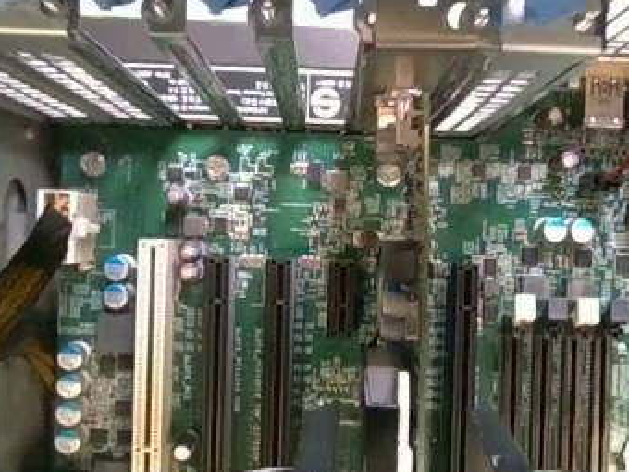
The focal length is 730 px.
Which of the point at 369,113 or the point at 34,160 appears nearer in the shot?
the point at 369,113

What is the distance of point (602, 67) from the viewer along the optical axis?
0.725ft

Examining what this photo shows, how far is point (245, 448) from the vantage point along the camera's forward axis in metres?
0.244

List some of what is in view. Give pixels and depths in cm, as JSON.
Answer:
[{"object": "gpu", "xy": [385, 428], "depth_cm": 17.1}]

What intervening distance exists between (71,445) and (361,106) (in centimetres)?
14.5

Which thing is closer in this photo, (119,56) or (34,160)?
(119,56)

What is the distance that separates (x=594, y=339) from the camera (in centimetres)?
24.0

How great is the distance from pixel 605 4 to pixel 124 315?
6.88 inches

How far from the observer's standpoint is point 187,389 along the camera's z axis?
0.246 m

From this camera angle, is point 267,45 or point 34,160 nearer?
point 267,45

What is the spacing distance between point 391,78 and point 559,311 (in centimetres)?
10.7

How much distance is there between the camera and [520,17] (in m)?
0.137

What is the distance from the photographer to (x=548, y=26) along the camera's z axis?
0.453 feet

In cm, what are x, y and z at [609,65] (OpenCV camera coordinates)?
(9.0, -5.2, 21.8)

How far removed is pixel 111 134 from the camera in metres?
0.250

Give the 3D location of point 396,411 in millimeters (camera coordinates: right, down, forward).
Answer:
(19, 41, 169)

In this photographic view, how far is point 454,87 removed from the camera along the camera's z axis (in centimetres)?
17.4

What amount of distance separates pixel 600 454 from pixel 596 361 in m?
0.032
